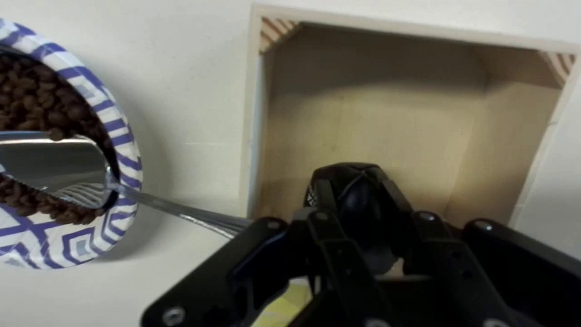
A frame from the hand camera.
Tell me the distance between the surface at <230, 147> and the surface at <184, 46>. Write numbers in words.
Seven centimetres

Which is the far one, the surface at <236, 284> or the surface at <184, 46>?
The surface at <184, 46>

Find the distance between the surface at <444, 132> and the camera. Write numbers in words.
Twenty centimetres

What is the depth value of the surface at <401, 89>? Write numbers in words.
Twenty centimetres

